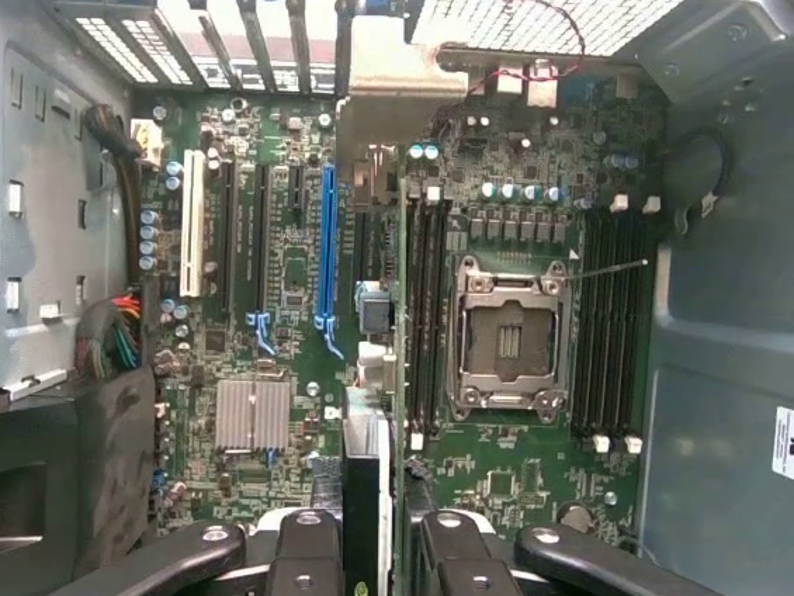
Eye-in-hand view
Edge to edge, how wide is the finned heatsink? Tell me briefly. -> The breadth of the finned heatsink is about 4.3 cm.
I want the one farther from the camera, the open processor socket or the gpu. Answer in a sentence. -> Comparing the gpu and the open processor socket, the more distant object is the open processor socket.
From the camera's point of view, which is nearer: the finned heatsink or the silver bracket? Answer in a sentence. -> For the finned heatsink versus the silver bracket, closer to the camera is the silver bracket.
